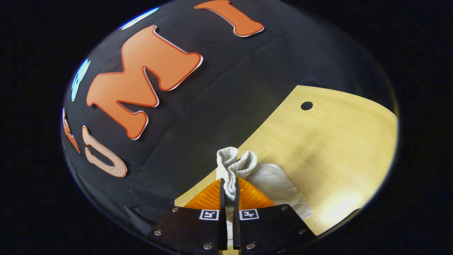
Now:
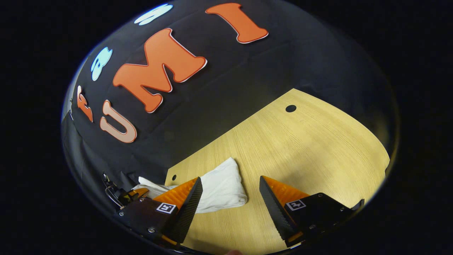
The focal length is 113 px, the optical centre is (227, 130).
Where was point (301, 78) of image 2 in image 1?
[303, 73]
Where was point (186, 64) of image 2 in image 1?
[176, 64]
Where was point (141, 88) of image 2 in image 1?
[118, 104]
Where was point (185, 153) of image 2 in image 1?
[191, 182]
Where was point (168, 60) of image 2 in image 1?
[151, 62]
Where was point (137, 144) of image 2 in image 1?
[130, 178]
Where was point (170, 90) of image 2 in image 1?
[155, 103]
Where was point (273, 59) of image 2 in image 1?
[275, 54]
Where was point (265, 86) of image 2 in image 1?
[273, 86]
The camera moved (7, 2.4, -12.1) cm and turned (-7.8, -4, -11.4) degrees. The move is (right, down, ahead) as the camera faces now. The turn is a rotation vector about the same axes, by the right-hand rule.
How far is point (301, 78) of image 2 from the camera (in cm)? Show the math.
Same point in image 1: (303, 73)
Lens distortion: too large to triangulate
Depth by eye ≈ 45.3 cm
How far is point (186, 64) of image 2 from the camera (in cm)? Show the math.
Same point in image 1: (176, 64)
Lens distortion: too large to triangulate
Depth by eye ≈ 32.7 cm
